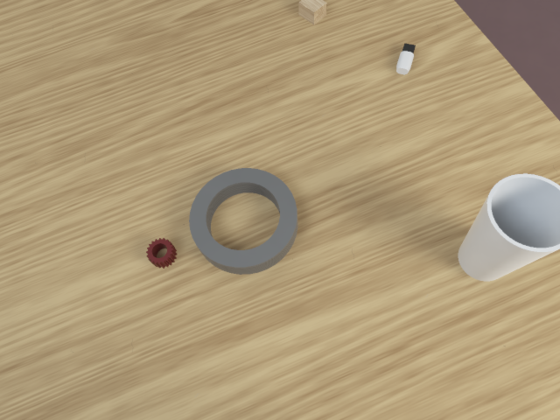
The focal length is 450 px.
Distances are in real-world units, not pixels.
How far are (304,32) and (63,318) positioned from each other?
0.45 m

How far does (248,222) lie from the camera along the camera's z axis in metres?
0.47

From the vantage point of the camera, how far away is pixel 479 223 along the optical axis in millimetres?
366

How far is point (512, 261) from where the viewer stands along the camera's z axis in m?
0.36

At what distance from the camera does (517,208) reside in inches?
15.41

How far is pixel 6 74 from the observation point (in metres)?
0.59

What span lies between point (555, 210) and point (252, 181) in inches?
10.72

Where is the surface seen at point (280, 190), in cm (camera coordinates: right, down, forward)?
(0.0, -2.0, 46.2)

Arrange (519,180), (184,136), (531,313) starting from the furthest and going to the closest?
(184,136) → (531,313) → (519,180)

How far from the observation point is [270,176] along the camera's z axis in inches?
18.49

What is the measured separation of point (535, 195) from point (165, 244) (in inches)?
13.36

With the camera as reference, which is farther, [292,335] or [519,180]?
[292,335]

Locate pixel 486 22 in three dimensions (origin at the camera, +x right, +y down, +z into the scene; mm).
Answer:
(684, -622, 1494)

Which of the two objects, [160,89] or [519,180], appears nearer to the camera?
[519,180]

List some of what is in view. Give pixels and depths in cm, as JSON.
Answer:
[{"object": "gear", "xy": [157, 248], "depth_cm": 46.1}, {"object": "block", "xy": [312, 10], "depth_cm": 57.3}, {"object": "cup", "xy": [524, 220], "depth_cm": 39.6}]

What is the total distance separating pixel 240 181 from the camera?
469mm

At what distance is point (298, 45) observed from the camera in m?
0.58

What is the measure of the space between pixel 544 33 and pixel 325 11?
1212mm
